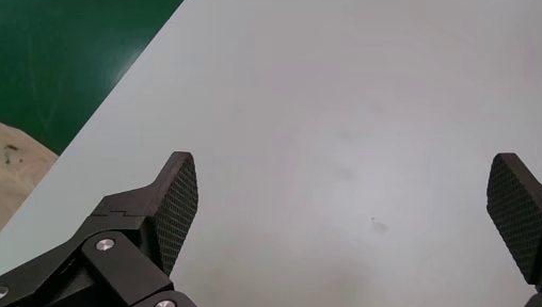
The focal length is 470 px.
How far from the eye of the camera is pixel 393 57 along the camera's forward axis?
0.449 metres

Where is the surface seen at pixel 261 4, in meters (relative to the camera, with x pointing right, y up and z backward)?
(-0.008, 0.146, -0.454)

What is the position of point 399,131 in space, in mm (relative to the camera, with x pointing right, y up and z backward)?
(125, 21, -442)

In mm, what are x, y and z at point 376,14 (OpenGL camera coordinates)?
(105, 139, -453)

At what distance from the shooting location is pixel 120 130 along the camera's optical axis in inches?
17.43

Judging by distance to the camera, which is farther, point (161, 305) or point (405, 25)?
point (405, 25)

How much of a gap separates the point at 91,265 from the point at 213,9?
0.385 metres

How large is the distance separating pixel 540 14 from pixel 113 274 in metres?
0.498

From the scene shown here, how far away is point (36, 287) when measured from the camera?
100 mm

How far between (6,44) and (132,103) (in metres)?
0.148

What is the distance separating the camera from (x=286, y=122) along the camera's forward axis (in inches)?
17.48

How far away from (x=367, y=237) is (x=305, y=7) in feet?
0.756

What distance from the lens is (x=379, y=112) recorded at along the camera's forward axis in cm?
44.4

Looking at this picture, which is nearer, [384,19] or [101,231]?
[101,231]

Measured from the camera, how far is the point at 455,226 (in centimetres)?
42.9

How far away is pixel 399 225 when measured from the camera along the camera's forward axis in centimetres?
43.1

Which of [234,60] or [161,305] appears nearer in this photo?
[161,305]

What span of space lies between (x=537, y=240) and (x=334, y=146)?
324 millimetres

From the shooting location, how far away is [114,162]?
44.1cm

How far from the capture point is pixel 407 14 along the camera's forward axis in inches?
17.82

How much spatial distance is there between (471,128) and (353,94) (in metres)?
0.121
